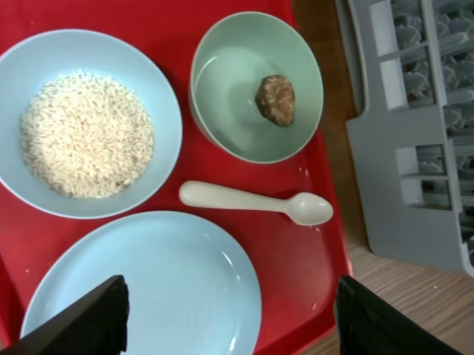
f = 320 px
Prompt: Which side of centre, right or left, is the only one the pale-blue bowl at (63,50) is present in?
Response: left

Prompt: Would a gripper nudging the pale-blue bowl at (63,50) straight to the image's vertical midline push it right or left?
Response: right

